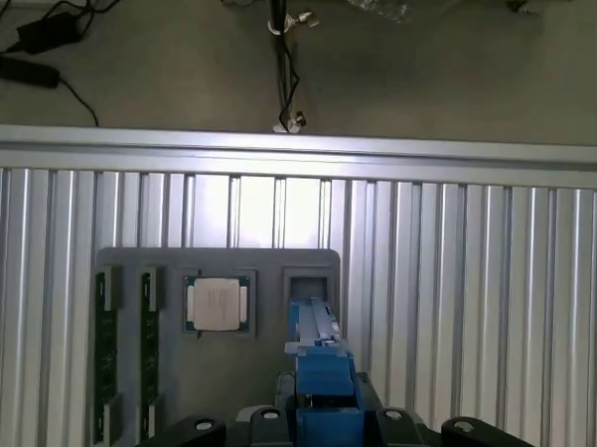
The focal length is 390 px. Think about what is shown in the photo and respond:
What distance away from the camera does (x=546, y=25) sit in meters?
1.24

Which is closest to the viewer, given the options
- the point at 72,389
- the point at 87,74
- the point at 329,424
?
the point at 329,424

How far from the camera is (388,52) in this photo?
1.21 metres

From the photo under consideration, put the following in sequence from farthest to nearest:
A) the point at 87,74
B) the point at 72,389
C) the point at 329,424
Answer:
the point at 87,74, the point at 72,389, the point at 329,424

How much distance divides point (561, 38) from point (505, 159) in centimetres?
121.5

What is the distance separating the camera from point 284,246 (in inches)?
13.19

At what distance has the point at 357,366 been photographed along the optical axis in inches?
13.03

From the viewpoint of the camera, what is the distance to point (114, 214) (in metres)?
0.33

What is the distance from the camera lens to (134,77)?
118.0 cm

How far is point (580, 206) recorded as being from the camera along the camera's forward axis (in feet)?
1.13

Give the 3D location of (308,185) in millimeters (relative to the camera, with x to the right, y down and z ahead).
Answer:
(8, -33, 339)

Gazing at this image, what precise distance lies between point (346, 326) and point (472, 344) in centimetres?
11.0

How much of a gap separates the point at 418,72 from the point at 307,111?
36.5cm

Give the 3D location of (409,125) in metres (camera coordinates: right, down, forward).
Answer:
(0.337, -0.297, 1.196)

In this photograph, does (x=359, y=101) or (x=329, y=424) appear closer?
(x=329, y=424)

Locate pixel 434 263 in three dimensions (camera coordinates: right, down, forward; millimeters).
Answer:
(117, 35, 339)

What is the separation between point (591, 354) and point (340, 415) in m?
0.34

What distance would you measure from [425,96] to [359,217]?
100.4 cm

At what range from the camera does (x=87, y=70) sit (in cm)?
117.5

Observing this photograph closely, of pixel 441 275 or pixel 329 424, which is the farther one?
pixel 441 275

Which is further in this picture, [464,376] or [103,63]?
[103,63]

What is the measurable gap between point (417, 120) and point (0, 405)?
116.9 cm

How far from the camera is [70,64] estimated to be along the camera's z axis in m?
1.17
